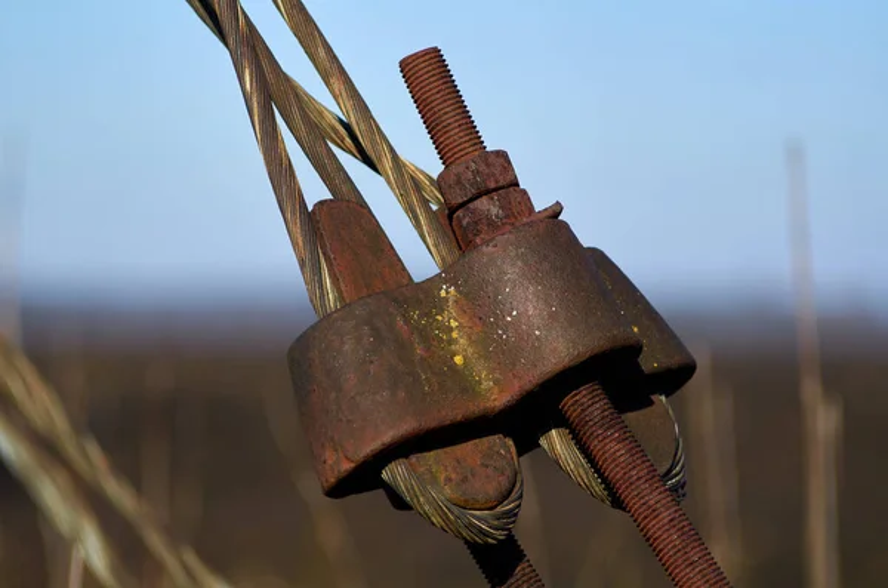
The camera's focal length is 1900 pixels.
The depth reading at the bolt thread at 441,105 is 962 millimeters.
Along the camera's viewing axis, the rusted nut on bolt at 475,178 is 951 millimeters out.
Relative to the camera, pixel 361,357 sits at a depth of 897 millimeters.
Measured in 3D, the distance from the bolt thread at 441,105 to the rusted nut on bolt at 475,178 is 43 millimeters.
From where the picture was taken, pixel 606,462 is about 913 millimeters away.
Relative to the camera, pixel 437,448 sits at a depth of 903 millimeters.
